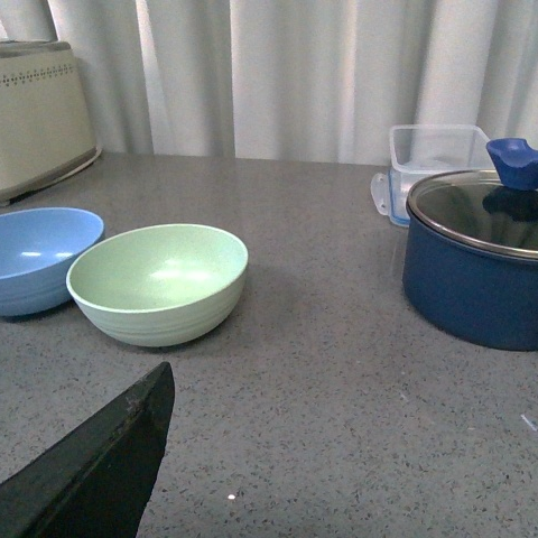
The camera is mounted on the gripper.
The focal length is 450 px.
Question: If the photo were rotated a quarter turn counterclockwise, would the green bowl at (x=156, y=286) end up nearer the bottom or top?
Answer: bottom

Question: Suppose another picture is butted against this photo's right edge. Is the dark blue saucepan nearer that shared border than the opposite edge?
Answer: yes

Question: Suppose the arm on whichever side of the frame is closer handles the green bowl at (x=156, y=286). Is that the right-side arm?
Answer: no

